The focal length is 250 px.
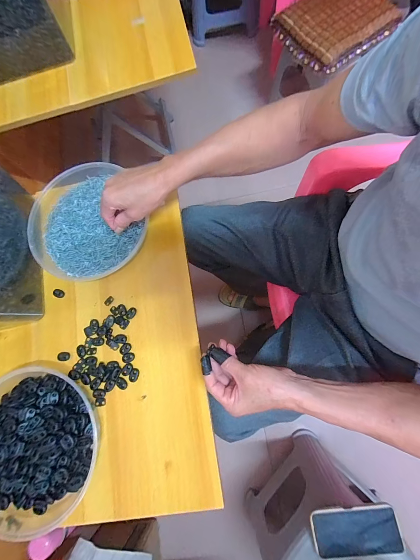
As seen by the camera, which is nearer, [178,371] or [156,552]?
[178,371]

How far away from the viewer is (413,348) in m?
0.328

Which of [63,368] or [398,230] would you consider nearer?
[398,230]

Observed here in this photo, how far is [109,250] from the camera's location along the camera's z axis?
18.10 inches

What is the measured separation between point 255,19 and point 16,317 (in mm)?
1567

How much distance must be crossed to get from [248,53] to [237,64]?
110 millimetres

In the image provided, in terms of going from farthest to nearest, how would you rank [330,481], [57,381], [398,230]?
[330,481] > [57,381] > [398,230]

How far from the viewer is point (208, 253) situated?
1.820ft

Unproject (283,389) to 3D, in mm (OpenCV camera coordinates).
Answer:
(95, 142, 323)

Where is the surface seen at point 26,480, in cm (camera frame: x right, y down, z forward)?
(-28.3, 30.9, 38.4)

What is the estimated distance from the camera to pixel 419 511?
80.0 cm

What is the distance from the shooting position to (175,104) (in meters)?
1.122

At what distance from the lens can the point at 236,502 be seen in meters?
0.880

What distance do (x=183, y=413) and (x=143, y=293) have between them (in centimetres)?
21.4

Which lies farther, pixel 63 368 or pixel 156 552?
pixel 156 552

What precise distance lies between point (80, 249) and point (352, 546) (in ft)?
2.595

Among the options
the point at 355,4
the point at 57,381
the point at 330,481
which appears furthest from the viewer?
the point at 355,4

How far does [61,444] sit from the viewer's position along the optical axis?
383mm

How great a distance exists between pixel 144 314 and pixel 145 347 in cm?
5.6

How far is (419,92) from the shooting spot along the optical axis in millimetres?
217

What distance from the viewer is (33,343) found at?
1.507 ft

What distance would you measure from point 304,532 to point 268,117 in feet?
2.632

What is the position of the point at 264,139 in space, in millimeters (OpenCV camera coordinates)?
(80, -206, 365)
